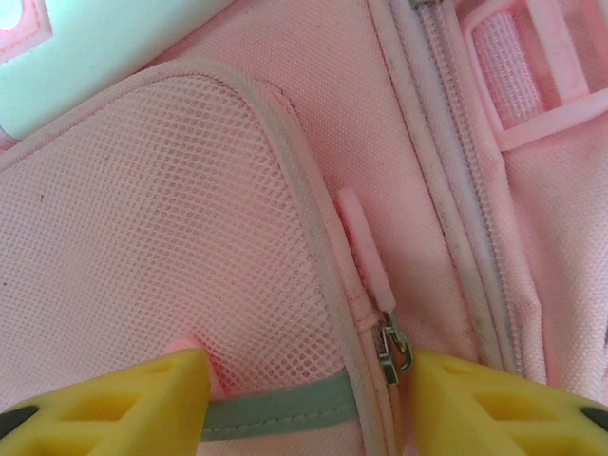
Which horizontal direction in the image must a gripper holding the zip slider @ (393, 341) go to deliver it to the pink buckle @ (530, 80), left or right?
Right.
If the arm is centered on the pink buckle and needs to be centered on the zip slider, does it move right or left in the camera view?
Left.
